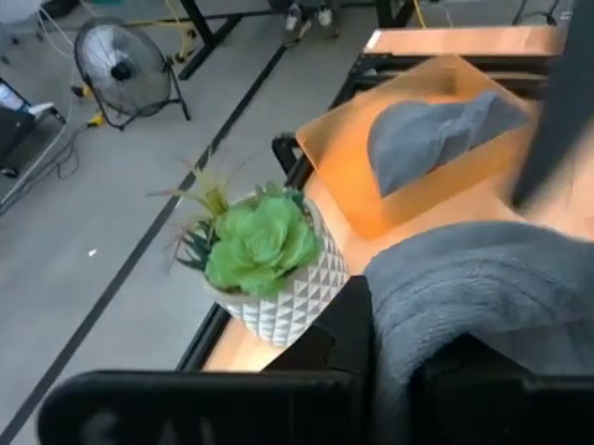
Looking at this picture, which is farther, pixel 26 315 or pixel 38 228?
pixel 38 228

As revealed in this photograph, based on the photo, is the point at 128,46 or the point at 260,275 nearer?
the point at 260,275

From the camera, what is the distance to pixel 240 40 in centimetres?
288.1

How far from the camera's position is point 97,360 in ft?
5.451

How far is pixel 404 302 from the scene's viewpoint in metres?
0.082

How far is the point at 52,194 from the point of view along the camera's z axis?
2484 mm

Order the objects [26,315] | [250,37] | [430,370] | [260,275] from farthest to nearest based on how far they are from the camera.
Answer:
[250,37] → [26,315] → [260,275] → [430,370]

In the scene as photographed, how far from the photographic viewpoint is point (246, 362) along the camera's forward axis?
461 millimetres

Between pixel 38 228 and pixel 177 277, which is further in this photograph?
pixel 38 228

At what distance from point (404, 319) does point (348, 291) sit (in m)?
0.020

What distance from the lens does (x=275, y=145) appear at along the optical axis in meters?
0.639

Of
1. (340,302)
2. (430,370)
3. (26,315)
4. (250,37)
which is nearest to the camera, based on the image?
(430,370)

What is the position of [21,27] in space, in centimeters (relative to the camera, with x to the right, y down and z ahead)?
(-266.2, -189.4, 415.4)

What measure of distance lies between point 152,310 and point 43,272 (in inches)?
30.38

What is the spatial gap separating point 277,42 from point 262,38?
158 mm

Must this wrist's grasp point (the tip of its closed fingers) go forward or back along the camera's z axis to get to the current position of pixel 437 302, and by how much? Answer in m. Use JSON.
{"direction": "back", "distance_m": 0.029}

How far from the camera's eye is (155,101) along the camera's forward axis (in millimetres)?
2515

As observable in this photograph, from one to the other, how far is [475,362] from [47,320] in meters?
2.197

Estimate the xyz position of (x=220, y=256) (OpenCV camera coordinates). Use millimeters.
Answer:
(-64, 29, 351)

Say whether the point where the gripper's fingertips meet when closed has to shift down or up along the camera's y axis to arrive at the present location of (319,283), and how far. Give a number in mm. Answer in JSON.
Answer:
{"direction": "down", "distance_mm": 38}

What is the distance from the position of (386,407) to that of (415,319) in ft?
0.056

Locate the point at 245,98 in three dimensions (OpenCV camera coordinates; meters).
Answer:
(-0.298, -0.737, 2.425)

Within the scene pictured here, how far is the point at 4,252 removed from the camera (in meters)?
2.303

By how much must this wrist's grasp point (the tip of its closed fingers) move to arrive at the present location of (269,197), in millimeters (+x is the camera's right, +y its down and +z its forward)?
(-45, -43, 267)

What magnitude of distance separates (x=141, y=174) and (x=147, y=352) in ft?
3.559

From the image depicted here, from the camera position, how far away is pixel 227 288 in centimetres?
36.8

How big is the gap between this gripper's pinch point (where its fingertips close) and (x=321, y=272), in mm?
266
